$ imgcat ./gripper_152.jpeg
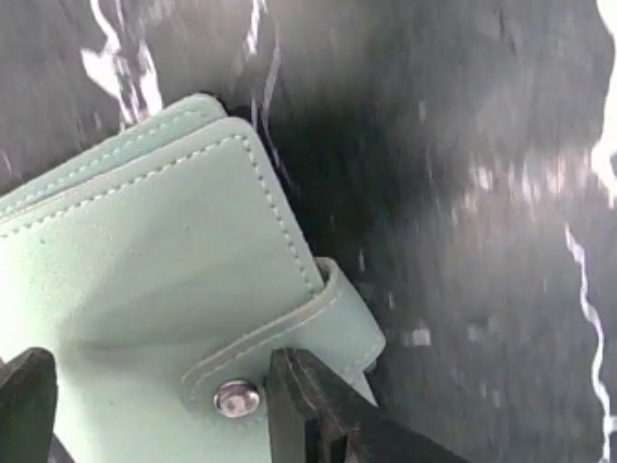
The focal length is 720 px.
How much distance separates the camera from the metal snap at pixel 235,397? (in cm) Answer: It's about 15.2 cm away.
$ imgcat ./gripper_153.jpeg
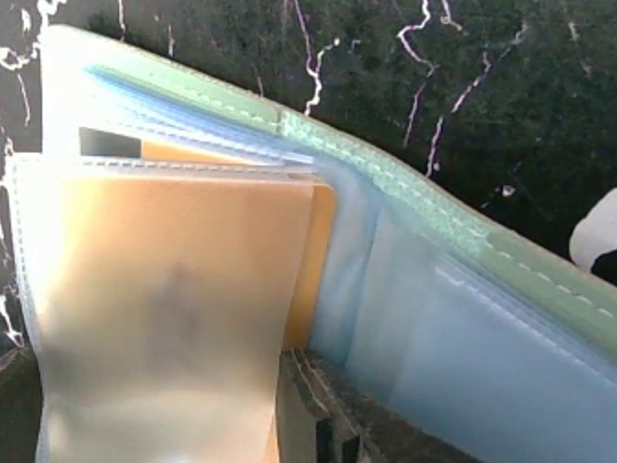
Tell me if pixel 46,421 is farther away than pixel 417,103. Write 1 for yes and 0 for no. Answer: 1
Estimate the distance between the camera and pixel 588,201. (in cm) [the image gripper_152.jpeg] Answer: Depth: 15.2 cm.
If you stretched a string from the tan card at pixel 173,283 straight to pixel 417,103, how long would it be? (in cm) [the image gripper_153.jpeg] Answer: ~5.2 cm
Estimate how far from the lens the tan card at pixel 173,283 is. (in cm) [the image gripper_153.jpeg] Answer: It's 13.0 cm away.
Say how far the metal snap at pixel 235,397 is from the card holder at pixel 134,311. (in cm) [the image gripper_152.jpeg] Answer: approx 2.9 cm
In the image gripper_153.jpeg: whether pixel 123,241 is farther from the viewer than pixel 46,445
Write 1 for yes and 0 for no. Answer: 0
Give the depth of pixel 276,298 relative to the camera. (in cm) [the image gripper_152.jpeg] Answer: Around 14.7 cm.
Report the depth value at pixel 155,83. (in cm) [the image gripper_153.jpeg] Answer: 14.2 cm or so.
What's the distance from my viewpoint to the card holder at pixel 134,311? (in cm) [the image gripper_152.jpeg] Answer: It's 14.6 cm away.
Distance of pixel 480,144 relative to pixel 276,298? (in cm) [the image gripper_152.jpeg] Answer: About 5.0 cm apart.
